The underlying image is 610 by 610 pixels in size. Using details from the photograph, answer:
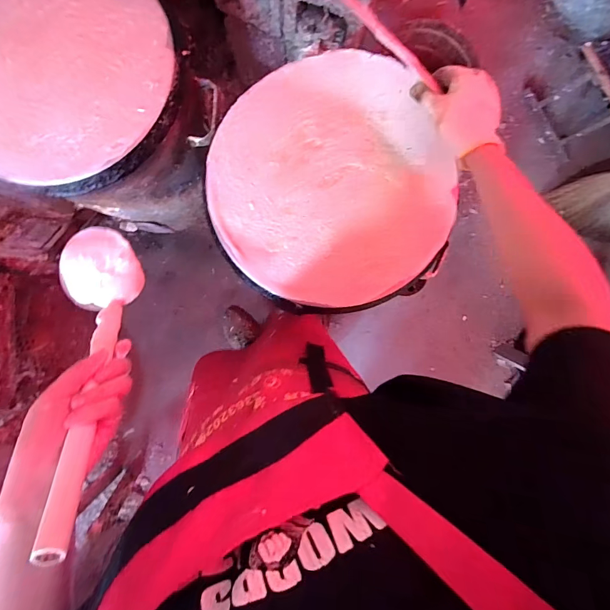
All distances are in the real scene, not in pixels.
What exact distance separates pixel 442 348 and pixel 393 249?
3.260 feet

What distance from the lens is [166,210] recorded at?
0.826m

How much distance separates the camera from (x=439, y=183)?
1.750ft

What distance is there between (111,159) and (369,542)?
557mm

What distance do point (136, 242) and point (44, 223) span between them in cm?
41.6

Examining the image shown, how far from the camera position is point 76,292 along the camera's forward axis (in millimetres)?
419

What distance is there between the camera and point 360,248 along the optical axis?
555 mm

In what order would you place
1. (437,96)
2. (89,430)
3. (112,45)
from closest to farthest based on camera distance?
(89,430)
(437,96)
(112,45)

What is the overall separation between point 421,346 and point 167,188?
3.635ft

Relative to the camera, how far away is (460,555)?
211 mm

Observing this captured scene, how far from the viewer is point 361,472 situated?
28.3 cm

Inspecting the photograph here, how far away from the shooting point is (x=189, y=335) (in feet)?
4.686

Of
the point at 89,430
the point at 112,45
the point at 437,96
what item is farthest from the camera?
the point at 112,45

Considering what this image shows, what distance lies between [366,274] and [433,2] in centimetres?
143.4

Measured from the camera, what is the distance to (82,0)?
506mm

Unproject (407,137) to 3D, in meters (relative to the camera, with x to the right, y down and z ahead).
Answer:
(0.151, -0.252, 0.532)

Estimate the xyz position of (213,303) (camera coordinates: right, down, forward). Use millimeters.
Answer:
(-363, -17, 1425)

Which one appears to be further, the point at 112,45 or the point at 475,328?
the point at 475,328

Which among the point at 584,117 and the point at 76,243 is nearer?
the point at 76,243

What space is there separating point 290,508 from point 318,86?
53.4cm

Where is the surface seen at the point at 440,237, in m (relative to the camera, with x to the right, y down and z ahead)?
(0.201, -0.106, 0.556)

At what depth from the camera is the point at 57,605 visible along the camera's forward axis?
1.010 feet

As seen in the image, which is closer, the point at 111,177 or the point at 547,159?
the point at 111,177
